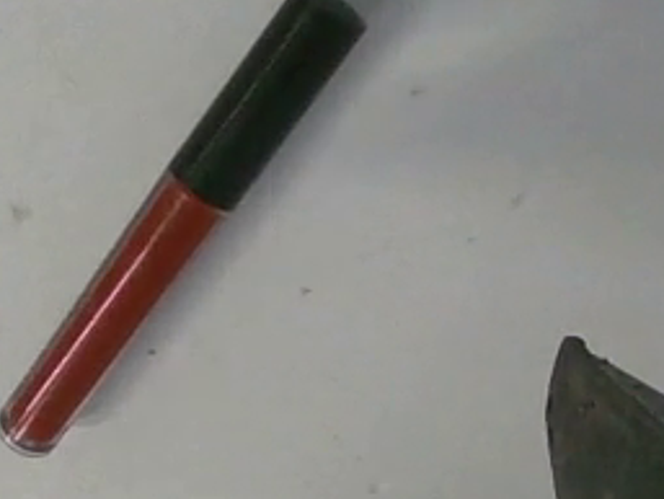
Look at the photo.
Range to the surface at (138,497)?
Answer:
22.9 cm.
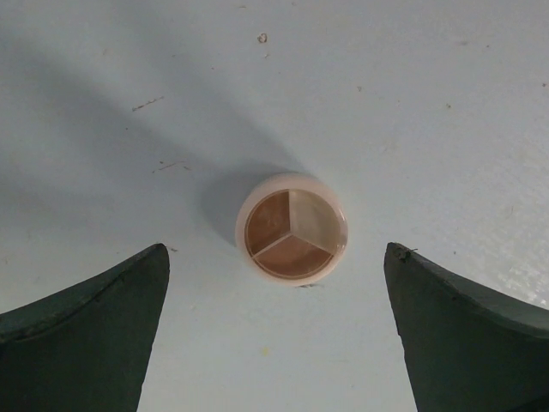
Range to the surface at (81,393)?
Answer:
8.4 cm.
